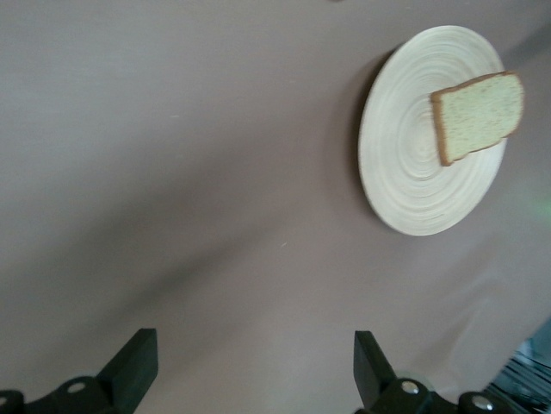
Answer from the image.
Query: gripper to the plate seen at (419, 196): go left or go right?
Result: right
Query: What forward advance puts the fingertips level with the plate? (in cm) Leave out the unit.
Result: 36.4
